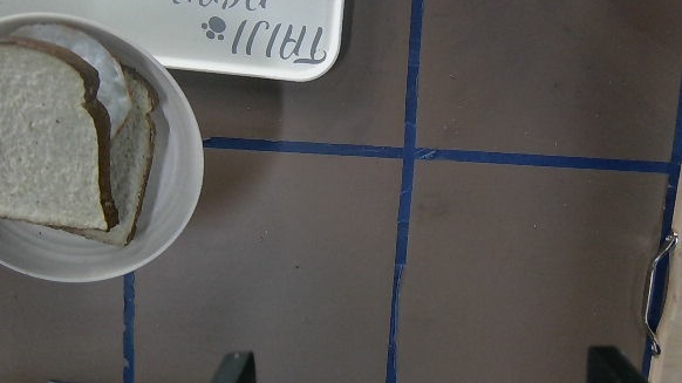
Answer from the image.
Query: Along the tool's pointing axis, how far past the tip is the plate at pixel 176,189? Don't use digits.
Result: Twenty-eight centimetres.
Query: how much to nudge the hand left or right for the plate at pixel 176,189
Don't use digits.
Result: Seventeen centimetres left.
